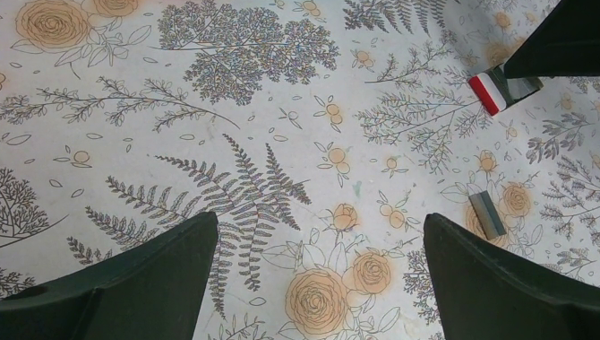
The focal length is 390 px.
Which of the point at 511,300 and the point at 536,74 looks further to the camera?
the point at 536,74

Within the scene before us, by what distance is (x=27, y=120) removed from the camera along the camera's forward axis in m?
0.224

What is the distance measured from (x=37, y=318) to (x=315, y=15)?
295 millimetres

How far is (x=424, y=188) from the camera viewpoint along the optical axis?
27.9 cm

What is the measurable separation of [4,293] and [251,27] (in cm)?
21.8

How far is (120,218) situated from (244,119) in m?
0.096

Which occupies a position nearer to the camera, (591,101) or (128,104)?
(128,104)

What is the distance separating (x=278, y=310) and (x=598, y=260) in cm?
27.2

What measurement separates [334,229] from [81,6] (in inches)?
8.58

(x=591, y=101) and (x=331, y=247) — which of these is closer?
(x=331, y=247)

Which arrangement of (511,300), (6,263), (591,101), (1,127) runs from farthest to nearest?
(591,101), (1,127), (6,263), (511,300)

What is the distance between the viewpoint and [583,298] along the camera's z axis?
0.067 metres

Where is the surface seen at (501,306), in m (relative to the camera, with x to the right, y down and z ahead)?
(0.045, 0.030, 0.082)

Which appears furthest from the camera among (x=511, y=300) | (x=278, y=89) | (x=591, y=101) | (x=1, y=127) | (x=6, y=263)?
(x=591, y=101)

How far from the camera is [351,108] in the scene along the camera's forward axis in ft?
0.942

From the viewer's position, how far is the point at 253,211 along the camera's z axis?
24.0 cm

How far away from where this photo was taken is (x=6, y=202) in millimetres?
207

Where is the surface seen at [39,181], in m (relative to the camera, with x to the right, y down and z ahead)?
(-0.139, 0.006, 0.214)

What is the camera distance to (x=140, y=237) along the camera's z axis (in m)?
0.218

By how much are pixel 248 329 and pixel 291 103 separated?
150 mm

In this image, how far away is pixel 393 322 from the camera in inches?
9.34

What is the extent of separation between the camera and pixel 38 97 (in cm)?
23.0

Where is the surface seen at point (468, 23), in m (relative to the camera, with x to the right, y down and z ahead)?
(0.164, -0.142, 0.362)
